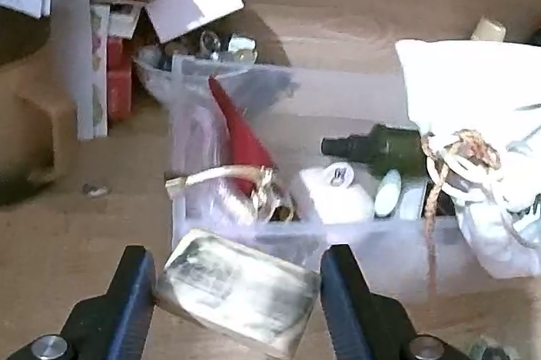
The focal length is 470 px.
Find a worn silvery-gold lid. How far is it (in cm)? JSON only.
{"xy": [240, 296], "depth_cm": 11.3}
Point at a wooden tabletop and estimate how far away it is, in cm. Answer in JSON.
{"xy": [9, 304], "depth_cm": 22.7}
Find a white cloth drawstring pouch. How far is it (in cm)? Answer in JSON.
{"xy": [509, 120], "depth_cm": 15.4}
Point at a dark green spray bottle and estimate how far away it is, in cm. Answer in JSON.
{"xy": [382, 144], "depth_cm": 33.9}
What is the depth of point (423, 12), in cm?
47.2
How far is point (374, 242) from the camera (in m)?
0.217
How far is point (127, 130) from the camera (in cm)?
37.6
